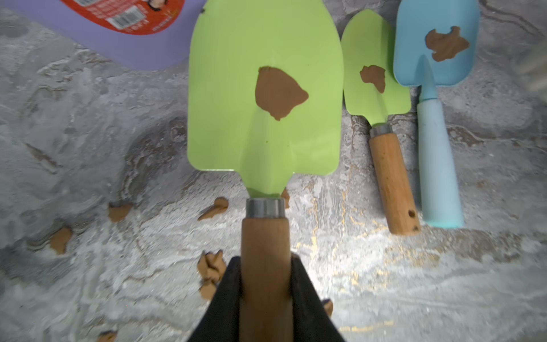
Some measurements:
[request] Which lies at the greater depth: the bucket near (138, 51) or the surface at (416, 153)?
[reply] The surface at (416, 153)
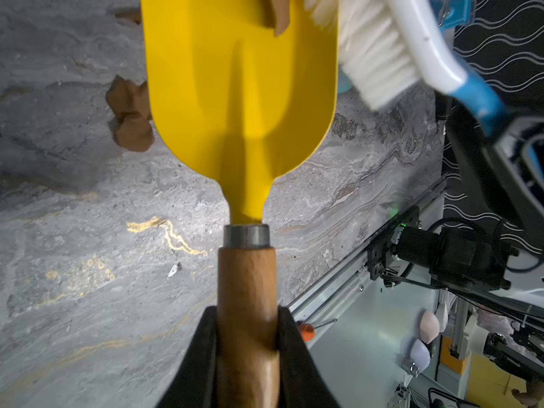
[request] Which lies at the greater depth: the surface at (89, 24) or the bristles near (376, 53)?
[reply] The surface at (89, 24)
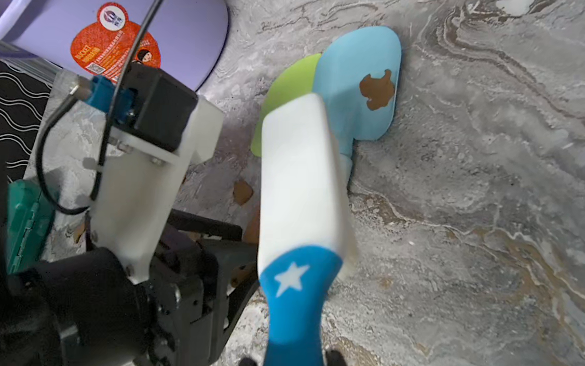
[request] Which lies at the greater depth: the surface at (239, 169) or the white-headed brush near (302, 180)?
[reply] The surface at (239, 169)
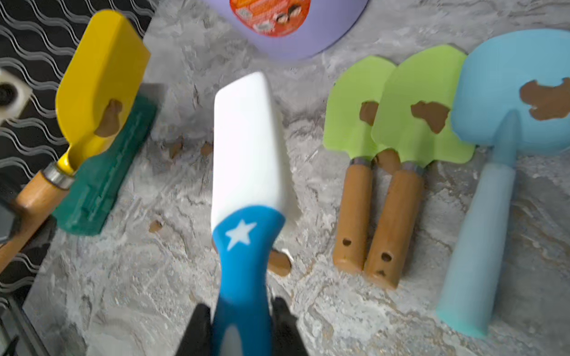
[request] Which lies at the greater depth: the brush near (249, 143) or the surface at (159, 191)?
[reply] The surface at (159, 191)
